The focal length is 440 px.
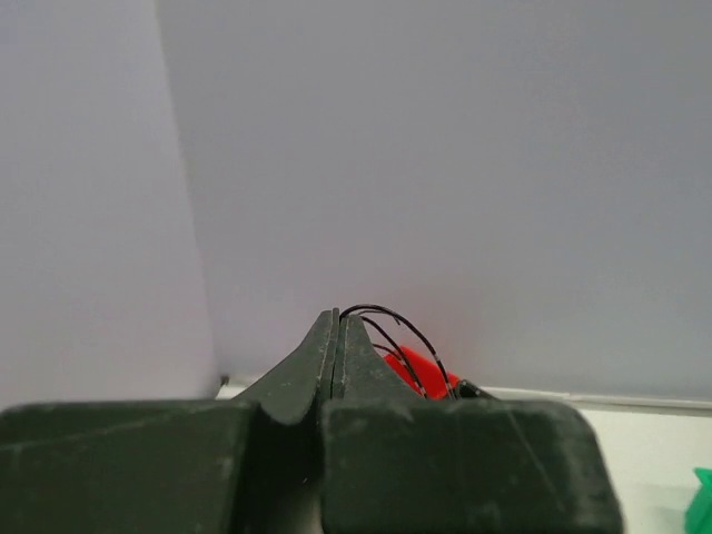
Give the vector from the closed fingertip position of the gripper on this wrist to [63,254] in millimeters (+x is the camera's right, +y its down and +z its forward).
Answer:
(-260, -33, 239)

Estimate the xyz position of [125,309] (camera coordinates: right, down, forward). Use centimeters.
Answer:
(-26.5, 4.1, 48.9)

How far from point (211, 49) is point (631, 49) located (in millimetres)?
518

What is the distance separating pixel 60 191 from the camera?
0.383 meters

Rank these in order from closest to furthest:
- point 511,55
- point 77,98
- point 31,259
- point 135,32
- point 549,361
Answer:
point 31,259 < point 77,98 < point 135,32 < point 511,55 < point 549,361

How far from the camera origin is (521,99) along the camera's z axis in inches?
21.86

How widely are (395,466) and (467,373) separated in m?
0.770

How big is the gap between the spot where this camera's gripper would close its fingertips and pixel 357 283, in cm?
54.3

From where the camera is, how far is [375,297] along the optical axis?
2.304 feet

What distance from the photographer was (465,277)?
2.218ft

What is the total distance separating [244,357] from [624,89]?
700mm

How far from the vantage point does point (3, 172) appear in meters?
0.324

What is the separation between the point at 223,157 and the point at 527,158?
0.422 m

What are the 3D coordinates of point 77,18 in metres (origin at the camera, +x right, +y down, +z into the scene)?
(-0.260, -0.235, 0.397)

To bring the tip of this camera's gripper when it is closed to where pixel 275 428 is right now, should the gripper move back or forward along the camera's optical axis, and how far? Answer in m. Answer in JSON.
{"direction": "back", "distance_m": 0.107}

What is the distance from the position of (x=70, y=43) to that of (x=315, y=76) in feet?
0.884

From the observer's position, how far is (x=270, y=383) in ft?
0.285

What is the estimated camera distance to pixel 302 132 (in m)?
0.592

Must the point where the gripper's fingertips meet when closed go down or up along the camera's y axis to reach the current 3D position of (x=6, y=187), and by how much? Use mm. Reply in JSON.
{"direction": "up", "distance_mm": 81}

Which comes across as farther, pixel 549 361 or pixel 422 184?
pixel 549 361

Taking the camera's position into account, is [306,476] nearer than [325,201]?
Yes

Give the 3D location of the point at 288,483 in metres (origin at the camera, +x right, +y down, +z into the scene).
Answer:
(-0.009, 0.027, 0.055)

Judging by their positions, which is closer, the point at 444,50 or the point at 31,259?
the point at 31,259

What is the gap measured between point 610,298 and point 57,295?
72.2cm

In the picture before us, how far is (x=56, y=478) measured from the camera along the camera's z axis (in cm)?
3.1

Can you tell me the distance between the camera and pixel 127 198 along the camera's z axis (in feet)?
1.587

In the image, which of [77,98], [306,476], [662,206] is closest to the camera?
[306,476]
